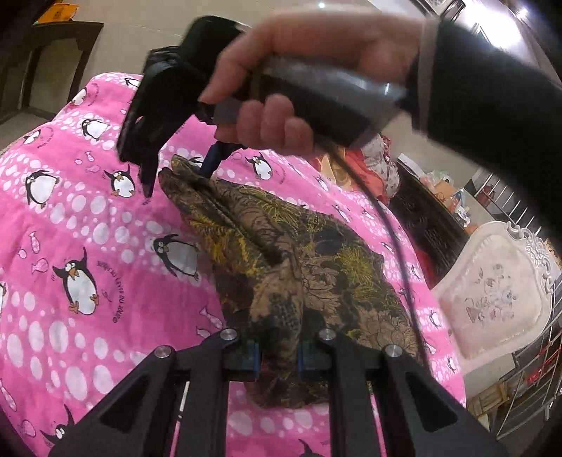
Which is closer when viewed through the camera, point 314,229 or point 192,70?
point 192,70

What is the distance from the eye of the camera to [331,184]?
0.595 meters

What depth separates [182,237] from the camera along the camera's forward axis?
220mm

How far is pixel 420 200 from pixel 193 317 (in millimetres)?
1467

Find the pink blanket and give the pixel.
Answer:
(88, 225)

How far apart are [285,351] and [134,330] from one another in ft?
0.404

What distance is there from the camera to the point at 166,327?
5.83 inches

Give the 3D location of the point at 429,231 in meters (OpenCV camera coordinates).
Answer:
(0.934, -0.027, 1.092)

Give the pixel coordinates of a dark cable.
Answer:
(388,226)

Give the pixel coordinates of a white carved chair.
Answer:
[491,291]

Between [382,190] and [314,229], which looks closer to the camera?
[314,229]

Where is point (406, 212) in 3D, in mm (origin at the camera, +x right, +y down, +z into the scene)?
(860, -156, 1257)

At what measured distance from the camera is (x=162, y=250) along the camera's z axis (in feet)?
0.638

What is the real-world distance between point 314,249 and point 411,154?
1.635 metres

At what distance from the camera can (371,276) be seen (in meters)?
0.373

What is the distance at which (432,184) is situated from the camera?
4.371 feet

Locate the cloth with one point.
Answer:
[298,260]

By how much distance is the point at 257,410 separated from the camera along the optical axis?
5.25 inches

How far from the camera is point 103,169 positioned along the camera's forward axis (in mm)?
193

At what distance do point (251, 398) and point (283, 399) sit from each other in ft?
0.088
